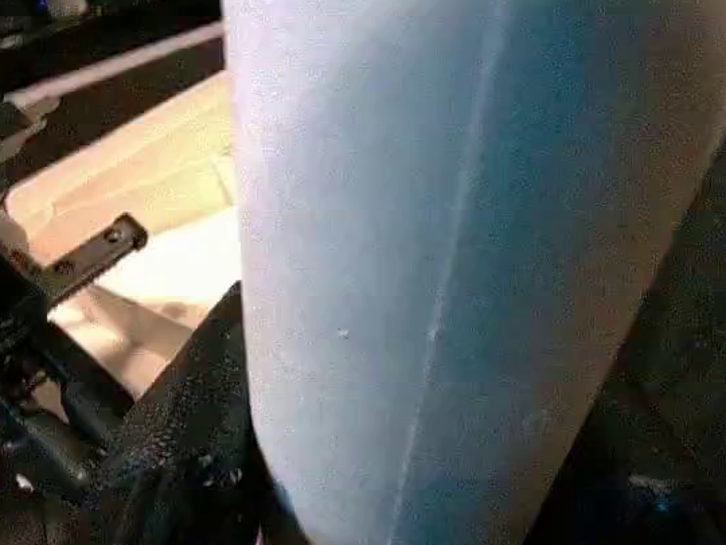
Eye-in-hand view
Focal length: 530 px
the leg at pixel (x=472, y=226) depth value = 45 millimetres
distance from camera to the spot at pixel (x=63, y=510) = 218 millimetres
the spot at pixel (x=414, y=92) distance from viewpoint = 40 millimetres
nearest pick (the spot at pixel (x=424, y=525), the spot at pixel (x=576, y=38)) = The spot at pixel (x=576, y=38)
